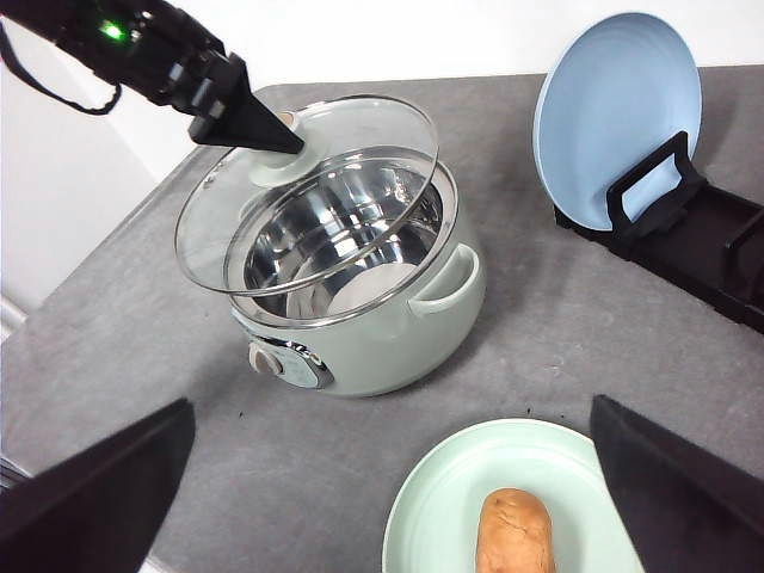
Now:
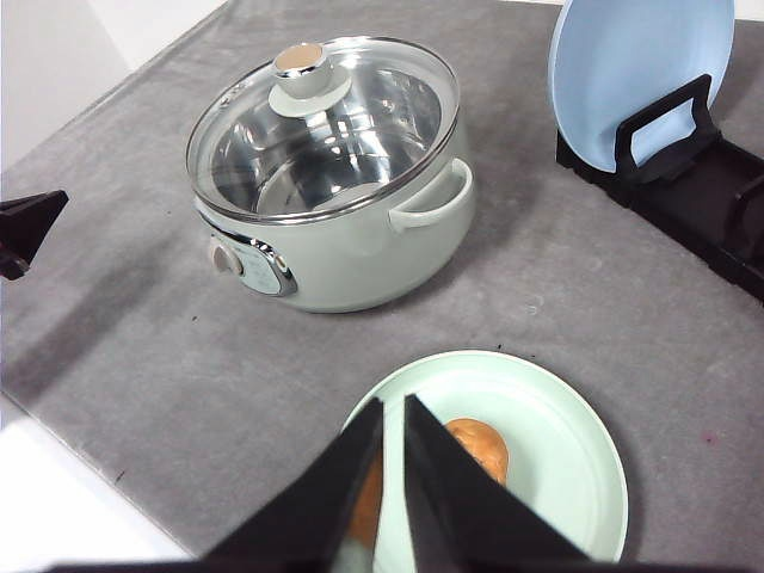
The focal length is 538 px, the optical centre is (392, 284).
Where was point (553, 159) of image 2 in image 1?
[553, 221]
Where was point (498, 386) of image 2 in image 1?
[532, 450]
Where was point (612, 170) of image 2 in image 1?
[609, 228]
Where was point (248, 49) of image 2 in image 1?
hidden
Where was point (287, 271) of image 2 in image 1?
[321, 364]
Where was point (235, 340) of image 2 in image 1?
[281, 432]
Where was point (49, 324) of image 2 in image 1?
[108, 435]
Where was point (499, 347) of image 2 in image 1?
[528, 412]
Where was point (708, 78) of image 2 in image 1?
[684, 134]
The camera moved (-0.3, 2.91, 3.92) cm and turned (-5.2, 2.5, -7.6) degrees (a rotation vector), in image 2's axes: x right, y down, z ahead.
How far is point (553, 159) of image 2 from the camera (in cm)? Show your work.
Match in image 1: (553, 221)
Lens distortion: small
With the camera's turn undone = (553, 221) rotated by (5.2, -2.5, 7.6) degrees = (540, 193)
Disparity in y = 193 - 159 = 34 px
Pixels from centre = 193 - 284 = -91 px
Depth = (focal length * move down - pixels from centre * move ahead) / disparity = (538 * 2.91 - (-91) * 3.92) / 34 = (1565.58 - (-356.72)) / 34 = 1922.3 / 34 = 56.5 cm
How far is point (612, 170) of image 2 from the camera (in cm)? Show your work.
Match in image 1: (609, 228)
Lens distortion: small
With the camera's turn undone = (609, 228) rotated by (5.2, -2.5, 7.6) degrees = (593, 207)
Disparity in y = 207 - 170 = 37 px
Pixels from centre = 207 - 284 = -77 px
Depth = (focal length * move down - pixels from centre * move ahead) / disparity = (538 * 2.91 - (-77) * 3.92) / 37 = (1565.58 - (-301.84)) / 37 = 1867.42 / 37 = 50.5 cm
